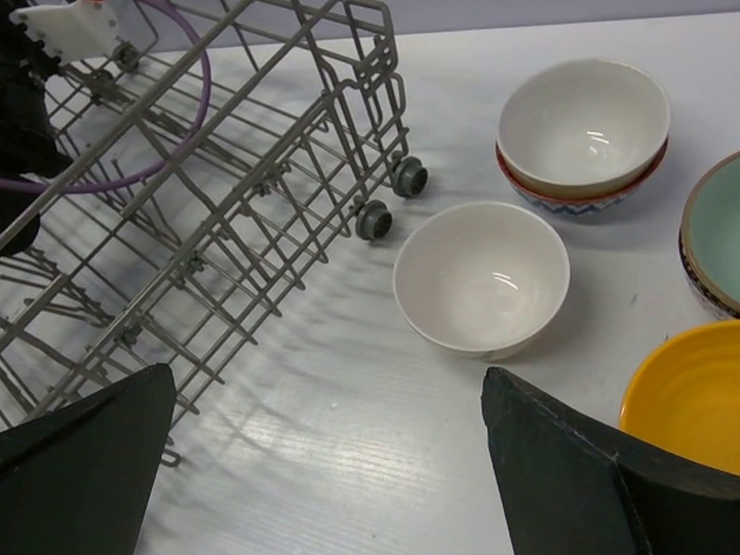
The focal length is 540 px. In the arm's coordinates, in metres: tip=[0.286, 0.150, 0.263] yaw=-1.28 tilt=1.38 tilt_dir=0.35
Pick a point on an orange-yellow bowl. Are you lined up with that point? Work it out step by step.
Orange-yellow bowl: at (699, 398)
Spot straight below the gripper: (457, 509)
Offset right in the picture ≈ 0.145 m
Offset up in the picture ≈ 0.045 m
Picture right, in the arm's axes = (cos(yaw), sin(yaw)) = (cos(-1.28), sin(-1.28)) = (0.287, -0.958)
Picture up, in the arm's axes = (-sin(yaw), cos(yaw)) = (0.958, 0.287)
Move = offset right · picture right + offset up · picture up = 0.145 · (0.287, -0.958) + 0.045 · (0.958, 0.287) = (0.085, -0.126) m
New position = tip + move = (0.286, 0.150) + (0.085, -0.126) = (0.371, 0.024) m
Distance to move = √(0.085² + (-0.126)²) = 0.152 m
Lined up (within 0.02 m)? 0.152 ≥ 0.02, so no
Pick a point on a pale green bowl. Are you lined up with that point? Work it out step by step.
Pale green bowl: at (729, 210)
Spot straight below the gripper: (457, 509)
Offset right in the picture ≈ 0.192 m
Offset up in the picture ≈ 0.161 m
Picture right, in the arm's axes = (cos(yaw), sin(yaw)) = (cos(-1.28), sin(-1.28)) = (0.287, -0.958)
Picture up, in the arm's axes = (-sin(yaw), cos(yaw)) = (0.958, 0.287)
Move = offset right · picture right + offset up · picture up = 0.192 · (0.287, -0.958) + 0.161 · (0.958, 0.287) = (0.209, -0.138) m
New position = tip + move = (0.286, 0.150) + (0.209, -0.138) = (0.495, 0.012) m
Distance to move = √(0.209² + (-0.138)²) = 0.250 m
Lined up (within 0.02 m)? 0.250 ≥ 0.02, so no
